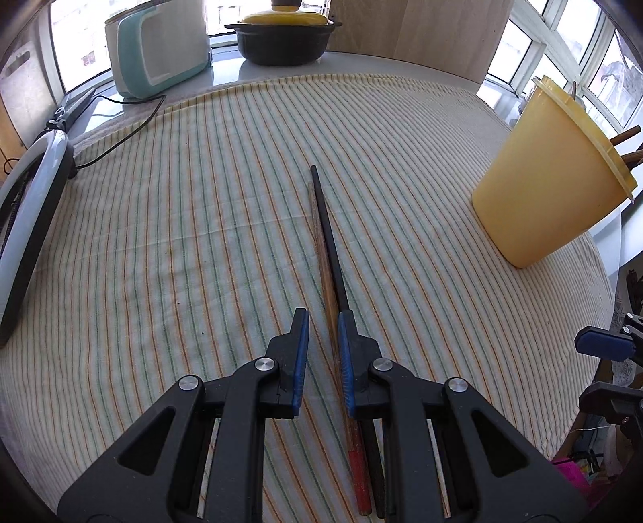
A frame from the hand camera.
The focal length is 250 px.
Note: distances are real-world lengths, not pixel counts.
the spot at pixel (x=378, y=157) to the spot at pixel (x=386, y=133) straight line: 1.8 in.
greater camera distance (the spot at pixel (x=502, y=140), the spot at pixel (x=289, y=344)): The spot at pixel (x=502, y=140).
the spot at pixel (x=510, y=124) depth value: 15.2 in.
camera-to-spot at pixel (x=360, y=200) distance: 7.0 in.
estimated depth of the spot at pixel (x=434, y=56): 16.9 in.
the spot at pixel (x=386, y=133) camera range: 9.0 in.
